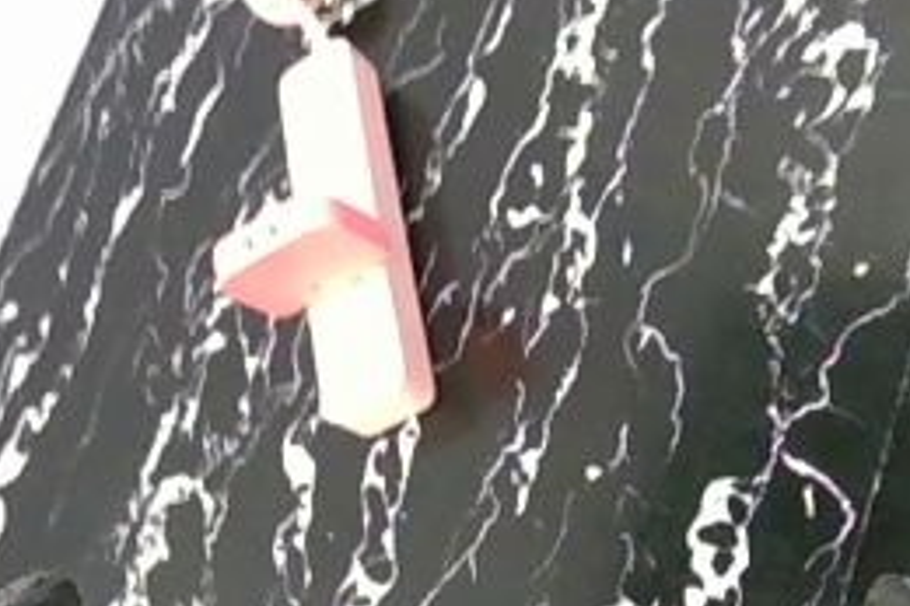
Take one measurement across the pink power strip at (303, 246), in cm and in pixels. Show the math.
Real size ≈ 8.5 cm
Edge pixels: (213, 263), (402, 228)
Size in pixels = √((402 - 213)² + (263 - 228)²) = 192 px
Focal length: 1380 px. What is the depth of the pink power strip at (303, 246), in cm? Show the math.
Depth = focal length · real size / size in pixels = 1380 · 8.5 / 192 = 61.1 cm
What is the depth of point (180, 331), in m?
0.712
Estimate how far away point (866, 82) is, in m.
0.526
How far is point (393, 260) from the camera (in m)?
0.608
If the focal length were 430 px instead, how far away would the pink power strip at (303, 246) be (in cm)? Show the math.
Depth = focal length · real size / size in pixels = 430 · 8.5 / 192 = 19.0 cm
